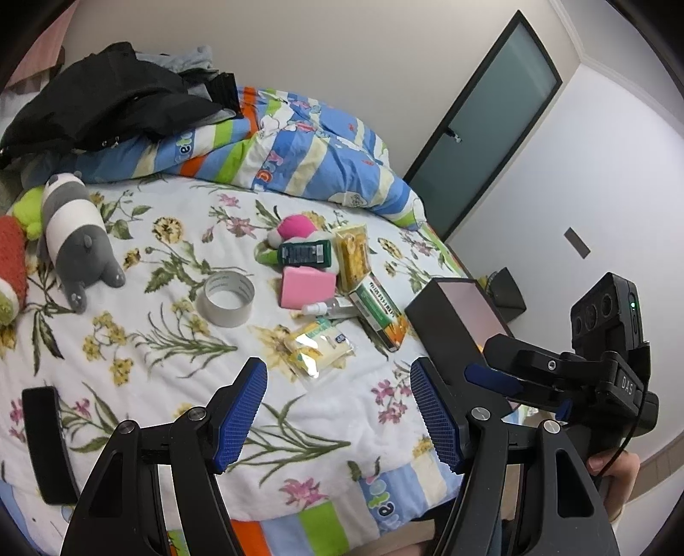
Operator: Who's farther from the camera here, the tape roll located at column 226, row 298 or the striped quilt located at column 278, row 145?
Robot: the striped quilt
Operator: distance from camera to the dark box located at column 449, row 312?
Robot: approximately 0.498 meters
Operator: Is distance camera to the green-orange medicine box located at column 378, row 311 smaller than 1.1 meters?
Robot: yes
